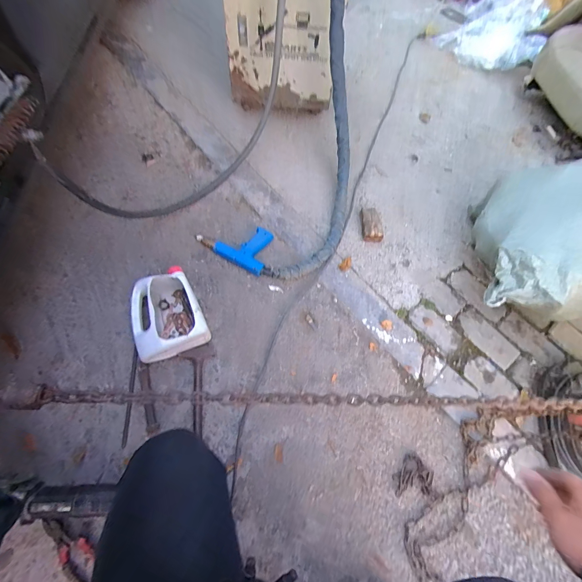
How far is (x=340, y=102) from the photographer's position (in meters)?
1.029

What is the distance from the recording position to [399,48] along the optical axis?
5.589ft

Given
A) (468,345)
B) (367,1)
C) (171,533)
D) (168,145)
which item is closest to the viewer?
(171,533)

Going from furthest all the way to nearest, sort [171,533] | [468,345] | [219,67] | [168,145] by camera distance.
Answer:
[219,67]
[168,145]
[468,345]
[171,533]

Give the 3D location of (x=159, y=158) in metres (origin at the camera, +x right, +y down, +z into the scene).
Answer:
(-0.494, -0.498, 1.194)

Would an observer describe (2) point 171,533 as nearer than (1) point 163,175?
Yes

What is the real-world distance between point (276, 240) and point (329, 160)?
0.427 meters

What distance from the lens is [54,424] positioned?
744 millimetres

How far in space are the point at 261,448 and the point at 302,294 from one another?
1.438 feet

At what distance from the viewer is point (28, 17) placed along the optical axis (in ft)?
2.305

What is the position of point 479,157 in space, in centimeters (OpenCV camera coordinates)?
(78.0, -55.5, 131.7)

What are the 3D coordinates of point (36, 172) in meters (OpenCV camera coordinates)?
(-0.606, -0.281, 0.756)

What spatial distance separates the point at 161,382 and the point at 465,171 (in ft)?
4.379

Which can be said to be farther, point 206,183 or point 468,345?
point 206,183

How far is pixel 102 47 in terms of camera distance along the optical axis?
1.389 meters

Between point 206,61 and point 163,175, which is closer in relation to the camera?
point 163,175

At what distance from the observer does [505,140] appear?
1387mm

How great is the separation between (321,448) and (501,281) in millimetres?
619

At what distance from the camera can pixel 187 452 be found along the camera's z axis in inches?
19.93

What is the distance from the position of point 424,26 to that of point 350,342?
6.322 feet

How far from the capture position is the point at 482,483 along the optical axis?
785mm

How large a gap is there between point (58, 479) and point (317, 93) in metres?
1.409

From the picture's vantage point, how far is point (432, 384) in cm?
87.5
